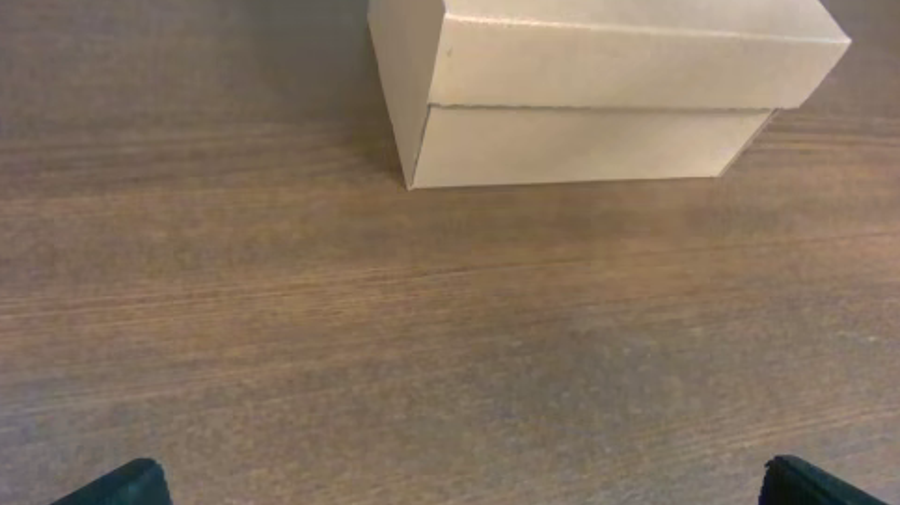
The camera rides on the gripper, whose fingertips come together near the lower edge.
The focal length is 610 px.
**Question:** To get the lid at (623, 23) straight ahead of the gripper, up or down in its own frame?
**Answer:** Up.

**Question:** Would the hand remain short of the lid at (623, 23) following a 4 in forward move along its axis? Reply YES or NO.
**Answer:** YES.

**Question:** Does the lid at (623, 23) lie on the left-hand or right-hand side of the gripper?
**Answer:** Right.

